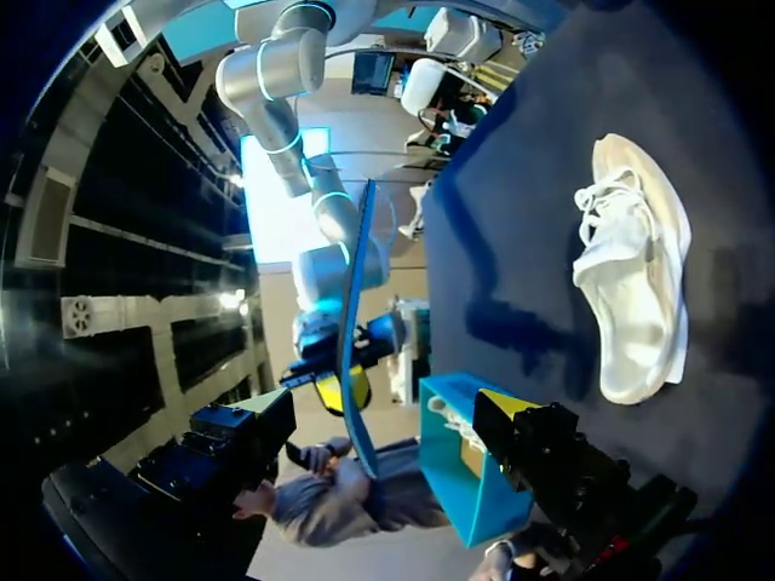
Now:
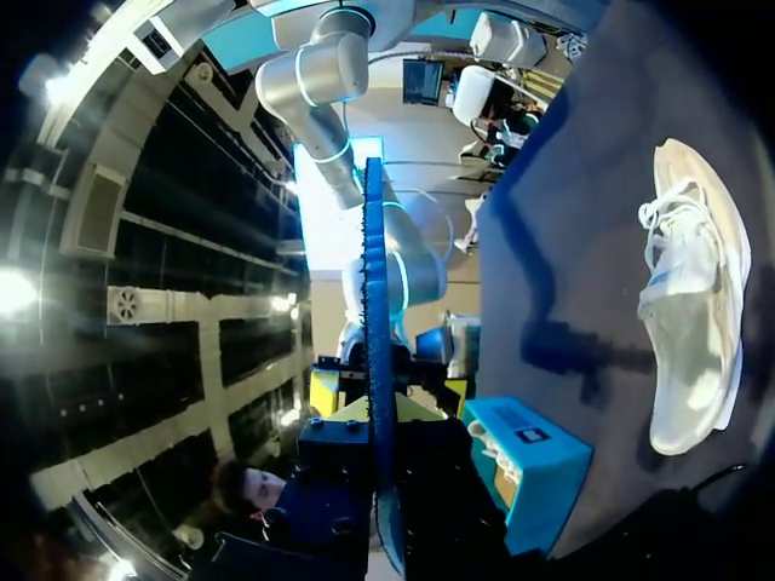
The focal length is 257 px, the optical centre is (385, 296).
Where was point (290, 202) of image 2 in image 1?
[234, 196]
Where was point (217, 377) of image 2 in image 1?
[174, 382]
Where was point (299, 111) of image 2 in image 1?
[255, 105]
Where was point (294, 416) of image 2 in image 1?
hidden
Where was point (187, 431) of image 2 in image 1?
[153, 442]
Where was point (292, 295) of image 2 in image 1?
[240, 291]
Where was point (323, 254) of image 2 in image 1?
[272, 247]
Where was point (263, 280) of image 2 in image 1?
[210, 277]
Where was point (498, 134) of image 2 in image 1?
[445, 124]
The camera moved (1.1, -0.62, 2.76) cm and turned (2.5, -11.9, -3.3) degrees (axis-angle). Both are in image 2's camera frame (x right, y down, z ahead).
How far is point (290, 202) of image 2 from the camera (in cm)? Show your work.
In image 1: (234, 196)
Lens distortion: too large to triangulate
Depth by eye ≈ 529.9 cm
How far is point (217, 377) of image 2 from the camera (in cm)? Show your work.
In image 1: (174, 382)
Lens distortion: too large to triangulate
Depth by eye ≈ 355.9 cm
